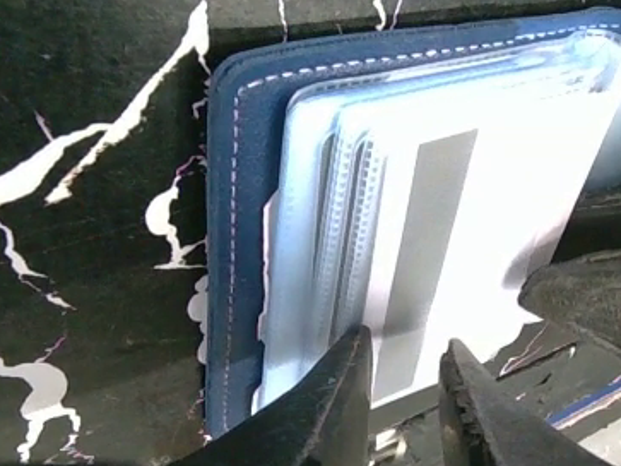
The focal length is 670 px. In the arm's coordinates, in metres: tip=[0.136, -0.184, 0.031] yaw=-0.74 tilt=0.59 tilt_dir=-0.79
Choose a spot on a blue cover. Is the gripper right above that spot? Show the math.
Blue cover: pixel (254, 86)
Where the gripper would land: (392, 331)
Offset right in the image ≈ -0.016 m
Offset up in the image ≈ 0.067 m
Image right, in the arm's axes = (cos(yaw), sin(yaw)) = (cos(-0.74), sin(-0.74)) = (0.738, -0.674)
Image up, in the arm's axes = (-sin(yaw), cos(yaw)) = (0.674, 0.738)
Move = offset right · image right + offset up · image up = -0.016 · (0.738, -0.674) + 0.067 · (0.674, 0.738) = (0.033, 0.060) m
Goal = tip + move = (0.136, -0.184) + (0.033, 0.060) = (0.169, -0.124) m
Length of the move = √(0.033² + 0.060²) = 0.068 m
Lined up (within 0.02 m)? 0.068 ≥ 0.02, so no
